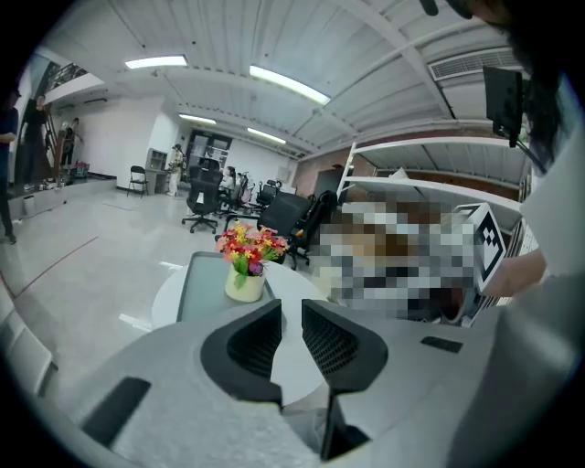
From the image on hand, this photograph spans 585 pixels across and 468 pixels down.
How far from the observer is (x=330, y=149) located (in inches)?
139.33

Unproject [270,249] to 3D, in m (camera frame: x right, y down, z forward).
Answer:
(-0.055, 0.040, 0.332)

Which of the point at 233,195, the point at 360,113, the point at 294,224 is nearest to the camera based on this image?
the point at 294,224

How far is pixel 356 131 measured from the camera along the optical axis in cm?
258.3

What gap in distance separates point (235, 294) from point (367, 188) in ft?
7.001

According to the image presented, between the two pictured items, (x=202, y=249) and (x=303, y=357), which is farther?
(x=202, y=249)

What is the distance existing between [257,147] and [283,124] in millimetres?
1524

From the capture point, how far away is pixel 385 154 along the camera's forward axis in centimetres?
141.4

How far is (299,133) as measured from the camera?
377.2 centimetres

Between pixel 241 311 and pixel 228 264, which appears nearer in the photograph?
pixel 241 311

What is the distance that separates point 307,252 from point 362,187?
4.795ft

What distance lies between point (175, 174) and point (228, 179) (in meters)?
2.226

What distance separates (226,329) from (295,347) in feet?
0.920

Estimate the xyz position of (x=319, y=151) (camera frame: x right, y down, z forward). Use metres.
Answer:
(0.914, -2.771, 4.255)

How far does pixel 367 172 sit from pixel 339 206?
106.1 cm

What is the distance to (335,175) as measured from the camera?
243.9 cm

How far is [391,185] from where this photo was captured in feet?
3.990

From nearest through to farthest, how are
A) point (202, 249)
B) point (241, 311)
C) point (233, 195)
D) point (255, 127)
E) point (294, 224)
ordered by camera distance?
1. point (241, 311)
2. point (294, 224)
3. point (202, 249)
4. point (233, 195)
5. point (255, 127)

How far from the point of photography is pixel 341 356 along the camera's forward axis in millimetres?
59

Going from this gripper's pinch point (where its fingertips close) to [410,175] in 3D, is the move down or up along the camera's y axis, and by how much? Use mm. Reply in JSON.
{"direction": "up", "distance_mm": 824}

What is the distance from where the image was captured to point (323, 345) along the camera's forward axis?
0.075 meters

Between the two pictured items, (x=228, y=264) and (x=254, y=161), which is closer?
(x=228, y=264)

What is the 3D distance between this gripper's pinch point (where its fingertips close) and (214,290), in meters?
0.330

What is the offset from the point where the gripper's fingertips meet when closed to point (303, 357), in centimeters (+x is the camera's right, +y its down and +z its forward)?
(1.4, 21.2, 12.2)

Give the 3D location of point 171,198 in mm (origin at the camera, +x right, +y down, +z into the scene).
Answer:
(-3398, -949, 3080)

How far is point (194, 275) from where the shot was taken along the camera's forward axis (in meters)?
0.346

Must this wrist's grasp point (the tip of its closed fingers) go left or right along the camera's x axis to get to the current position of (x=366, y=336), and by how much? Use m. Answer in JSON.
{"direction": "right", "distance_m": 0.027}
